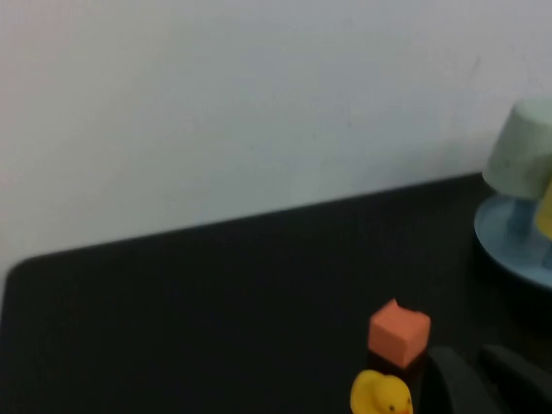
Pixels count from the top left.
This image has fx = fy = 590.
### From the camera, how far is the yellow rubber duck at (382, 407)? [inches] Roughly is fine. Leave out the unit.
18

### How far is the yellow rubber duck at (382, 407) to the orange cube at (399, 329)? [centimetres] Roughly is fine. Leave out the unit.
8

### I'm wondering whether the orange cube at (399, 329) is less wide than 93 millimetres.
yes

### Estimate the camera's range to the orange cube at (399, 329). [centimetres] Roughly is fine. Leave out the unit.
52

